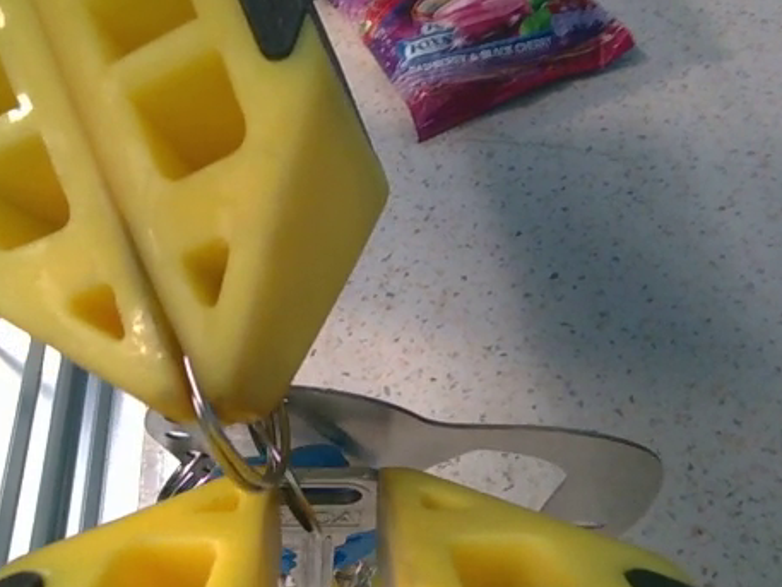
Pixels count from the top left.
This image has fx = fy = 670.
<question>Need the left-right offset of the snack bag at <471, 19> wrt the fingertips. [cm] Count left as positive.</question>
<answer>-8</answer>
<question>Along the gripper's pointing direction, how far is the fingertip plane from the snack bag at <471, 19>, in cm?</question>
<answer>32</answer>
